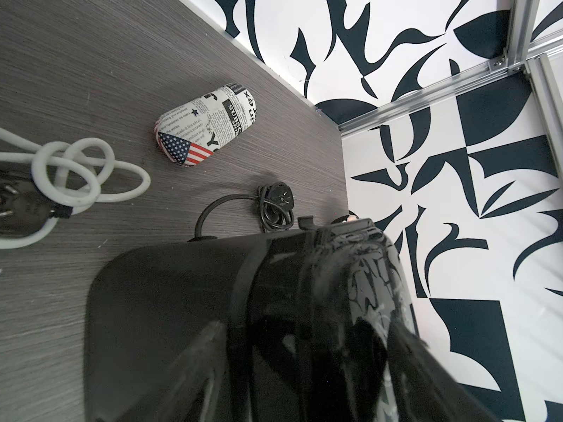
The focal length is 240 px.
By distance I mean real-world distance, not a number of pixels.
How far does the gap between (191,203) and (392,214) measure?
532mm

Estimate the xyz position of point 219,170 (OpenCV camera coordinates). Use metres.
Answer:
(-0.086, -0.055, 0.341)

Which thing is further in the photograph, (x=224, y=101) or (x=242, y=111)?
(x=242, y=111)

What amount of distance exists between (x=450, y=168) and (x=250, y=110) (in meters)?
0.51

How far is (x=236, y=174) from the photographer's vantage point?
36.5 centimetres

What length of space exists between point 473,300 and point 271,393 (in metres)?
0.61

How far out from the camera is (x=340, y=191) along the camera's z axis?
636 millimetres

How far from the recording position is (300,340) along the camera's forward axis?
0.261 ft

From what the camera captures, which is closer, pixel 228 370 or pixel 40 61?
pixel 228 370

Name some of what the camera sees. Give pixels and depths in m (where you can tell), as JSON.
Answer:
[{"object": "coiled black cord", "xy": [273, 203]}, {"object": "knotted white cord", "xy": [66, 172]}, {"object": "glossy black machine", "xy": [248, 309]}, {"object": "newsprint-patterned case", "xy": [207, 124], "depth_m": 0.293}]

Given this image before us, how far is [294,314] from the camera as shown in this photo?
83 millimetres

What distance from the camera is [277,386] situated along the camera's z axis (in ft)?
0.27

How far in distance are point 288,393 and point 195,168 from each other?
0.28m

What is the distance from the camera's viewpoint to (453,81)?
1.779 feet

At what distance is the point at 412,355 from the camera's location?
3.18 inches

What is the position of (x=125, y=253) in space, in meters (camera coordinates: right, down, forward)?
(-0.146, 0.037, 0.237)

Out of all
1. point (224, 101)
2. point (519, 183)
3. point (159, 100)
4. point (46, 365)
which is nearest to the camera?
point (46, 365)

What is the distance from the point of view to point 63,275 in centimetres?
20.9
